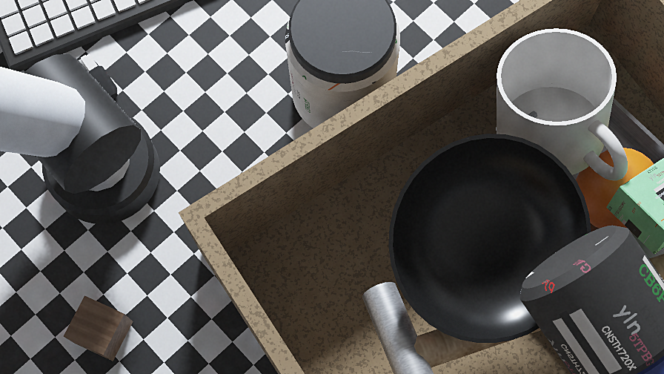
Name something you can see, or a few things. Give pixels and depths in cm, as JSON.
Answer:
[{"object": "mug", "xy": [561, 93], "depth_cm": 84.1}, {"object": "jar", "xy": [339, 53], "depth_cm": 76.8}, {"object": "bowl", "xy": [482, 233], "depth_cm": 76.5}, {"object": "block", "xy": [98, 328], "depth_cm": 80.2}]

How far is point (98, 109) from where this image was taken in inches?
29.04

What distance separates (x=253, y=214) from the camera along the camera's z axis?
0.800 meters

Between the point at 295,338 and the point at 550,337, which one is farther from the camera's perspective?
the point at 295,338

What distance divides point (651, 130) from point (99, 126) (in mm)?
455

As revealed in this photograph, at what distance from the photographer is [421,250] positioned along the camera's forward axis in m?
0.756

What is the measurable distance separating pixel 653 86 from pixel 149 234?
43.5 cm

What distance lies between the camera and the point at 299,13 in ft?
2.554

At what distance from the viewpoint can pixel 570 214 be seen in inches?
29.76

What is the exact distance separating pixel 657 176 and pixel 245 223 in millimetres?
311

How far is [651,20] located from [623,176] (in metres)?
0.136

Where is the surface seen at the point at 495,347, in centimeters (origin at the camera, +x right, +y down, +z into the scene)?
(12.9, 12.7, 82.5)

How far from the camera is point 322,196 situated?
0.864m

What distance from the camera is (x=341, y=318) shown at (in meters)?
0.834

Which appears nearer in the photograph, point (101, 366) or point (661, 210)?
point (661, 210)

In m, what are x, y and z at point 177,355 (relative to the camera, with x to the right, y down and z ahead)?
(-0.123, 0.133, 0.830)

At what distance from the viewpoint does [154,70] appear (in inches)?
35.56

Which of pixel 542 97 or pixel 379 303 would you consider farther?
pixel 542 97
